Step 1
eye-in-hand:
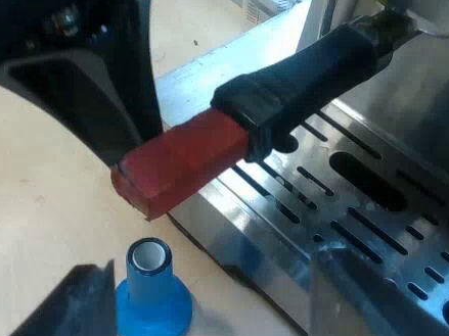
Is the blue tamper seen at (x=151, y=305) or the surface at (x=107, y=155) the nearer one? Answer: It looks like the surface at (x=107, y=155) is nearer.
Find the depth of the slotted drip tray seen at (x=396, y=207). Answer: Somewhere near 38.5 cm.
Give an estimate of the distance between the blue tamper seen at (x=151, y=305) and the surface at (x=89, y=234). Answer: Close to 9.1 cm.
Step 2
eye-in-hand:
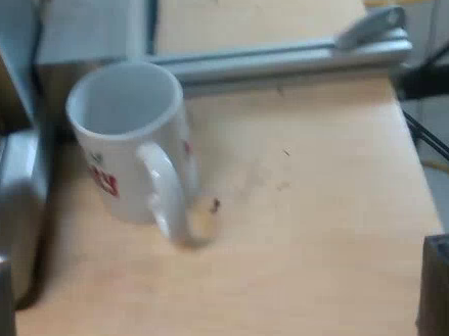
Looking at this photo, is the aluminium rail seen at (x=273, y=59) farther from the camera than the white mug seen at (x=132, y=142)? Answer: yes
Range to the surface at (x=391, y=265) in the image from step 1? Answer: Roughly 35.6 cm.
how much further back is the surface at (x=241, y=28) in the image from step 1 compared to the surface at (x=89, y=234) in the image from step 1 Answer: The surface at (x=241, y=28) in the image from step 1 sits 15.4 cm further back.
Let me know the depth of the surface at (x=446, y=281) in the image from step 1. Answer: 35.3 cm or so.
